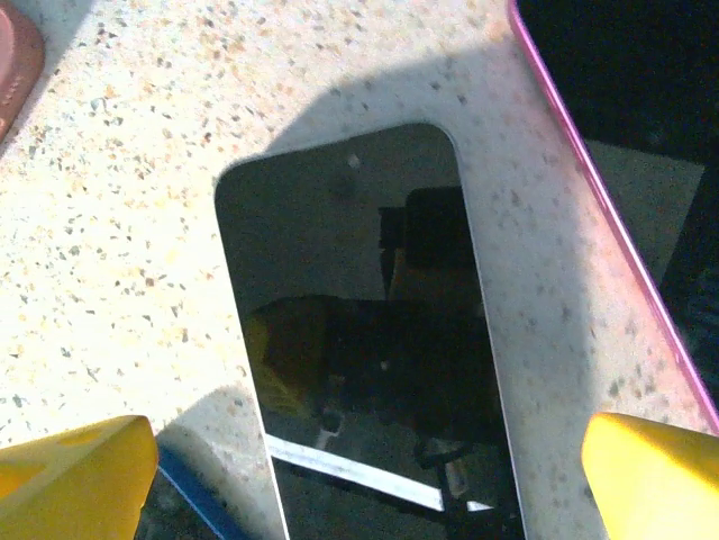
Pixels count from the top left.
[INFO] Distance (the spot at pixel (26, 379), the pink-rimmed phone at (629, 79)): 0.208 metres
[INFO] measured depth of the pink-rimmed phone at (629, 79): 0.110 metres
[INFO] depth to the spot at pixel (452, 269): 0.120 metres
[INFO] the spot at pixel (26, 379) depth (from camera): 0.152 metres
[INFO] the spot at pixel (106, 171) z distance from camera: 0.142 metres
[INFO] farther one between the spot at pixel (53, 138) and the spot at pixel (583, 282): the spot at pixel (53, 138)
